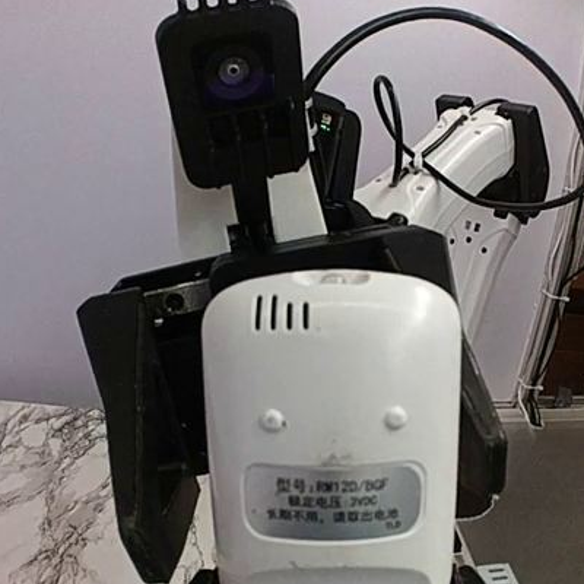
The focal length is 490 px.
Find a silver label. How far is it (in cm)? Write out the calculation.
Pixel: (323, 502)
Edge pixels: (246, 502), (421, 502)
Size in the image = 421 - 246 = 175 px
True size: about 2.8 cm
Distance from the camera = focal length * true size / size in the image = 490 * 2.8 / 175 = 7.8 cm
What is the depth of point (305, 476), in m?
0.074
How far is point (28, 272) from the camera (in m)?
0.613
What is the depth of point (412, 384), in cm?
7.6
